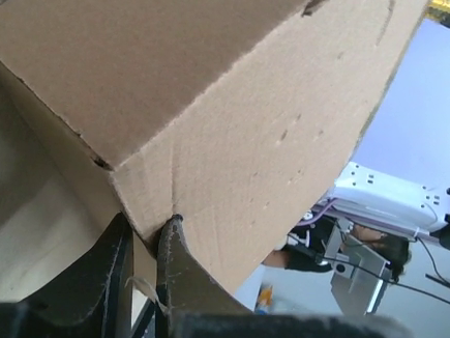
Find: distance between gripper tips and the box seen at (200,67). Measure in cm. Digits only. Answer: 7.1
